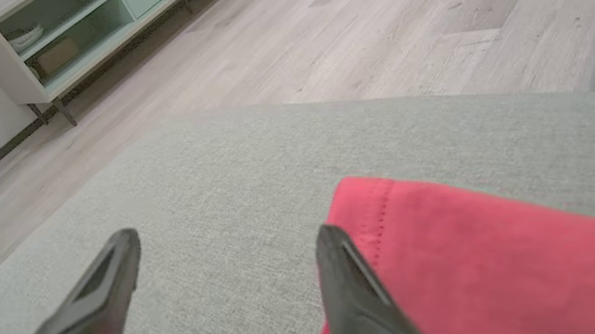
[INFO] dist the surface at column 98, row 96 to the surface at column 147, row 59: 30 centimeters.
[INFO] dist the surface at column 68, row 123 to the surface at column 178, row 296: 188 centimeters.
[INFO] dist the surface at column 12, row 188 to the surface at column 436, row 35: 155 centimeters.
[INFO] distance camera to the surface at column 147, row 59: 208 centimeters.
[INFO] camera depth of the surface at column 68, row 123: 184 centimeters.
[INFO] sensor-to-surface at column 476, row 14 distance: 117 centimeters.
[INFO] the surface at column 98, row 96 observed depth: 196 centimeters.
